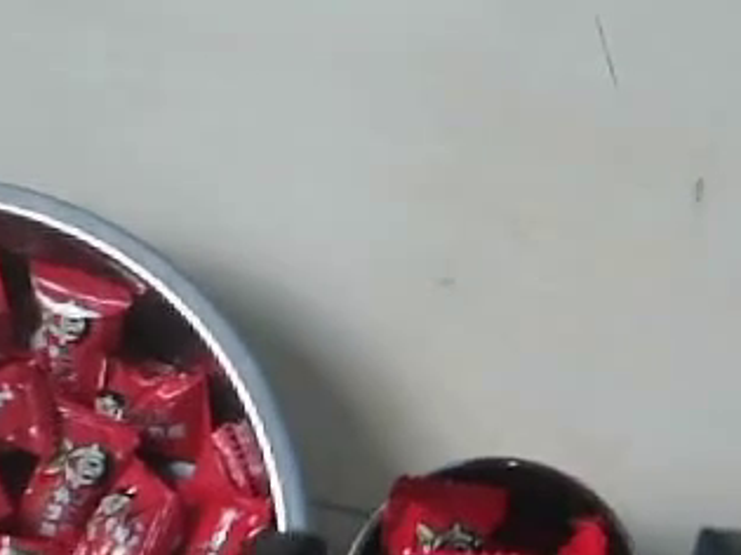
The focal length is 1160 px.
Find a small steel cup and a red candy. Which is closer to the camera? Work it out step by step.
Small steel cup: at (532, 483), depth ~ 25.2 cm
Red candy: at (83, 306), depth ~ 31.9 cm
Comparison: 25.2 < 31.9
Closer: small steel cup
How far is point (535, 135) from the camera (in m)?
0.366
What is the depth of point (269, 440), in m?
0.291
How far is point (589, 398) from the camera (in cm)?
33.7
